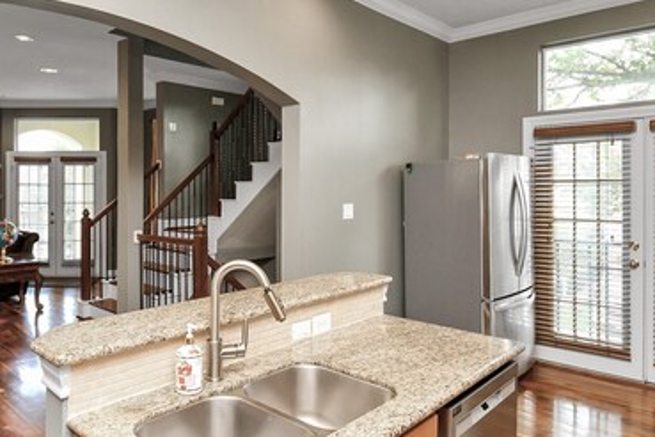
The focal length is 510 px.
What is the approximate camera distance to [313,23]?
11.1ft

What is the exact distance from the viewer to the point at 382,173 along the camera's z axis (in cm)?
411

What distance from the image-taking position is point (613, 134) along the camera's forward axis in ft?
14.2

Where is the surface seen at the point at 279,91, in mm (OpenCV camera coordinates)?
(-315, -799, 3144)

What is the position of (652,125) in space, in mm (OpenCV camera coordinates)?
(2391, -713, 4185)

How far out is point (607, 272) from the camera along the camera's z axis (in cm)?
443

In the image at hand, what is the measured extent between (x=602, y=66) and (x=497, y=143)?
3.15ft

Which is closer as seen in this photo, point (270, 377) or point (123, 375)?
point (123, 375)

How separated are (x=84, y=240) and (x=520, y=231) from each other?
4423 millimetres

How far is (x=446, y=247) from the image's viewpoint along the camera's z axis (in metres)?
4.03

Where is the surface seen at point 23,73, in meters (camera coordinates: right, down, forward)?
(-3.91, -1.86, 5.97)

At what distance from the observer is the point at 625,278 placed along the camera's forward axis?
437 cm

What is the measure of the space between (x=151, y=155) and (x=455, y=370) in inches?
272

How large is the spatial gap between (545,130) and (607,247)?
1.05m

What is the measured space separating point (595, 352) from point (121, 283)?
13.6 feet

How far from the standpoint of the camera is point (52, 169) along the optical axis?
8.17m

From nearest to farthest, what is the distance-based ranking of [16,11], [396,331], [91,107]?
[396,331] < [16,11] < [91,107]

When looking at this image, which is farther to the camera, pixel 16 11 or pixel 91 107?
pixel 91 107

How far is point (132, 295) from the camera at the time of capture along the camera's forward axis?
184 inches

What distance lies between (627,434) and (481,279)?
1.22 metres

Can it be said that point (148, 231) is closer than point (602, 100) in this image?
No

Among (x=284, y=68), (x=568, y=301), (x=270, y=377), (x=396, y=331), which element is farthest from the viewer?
(x=568, y=301)

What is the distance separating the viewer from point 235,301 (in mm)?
1996
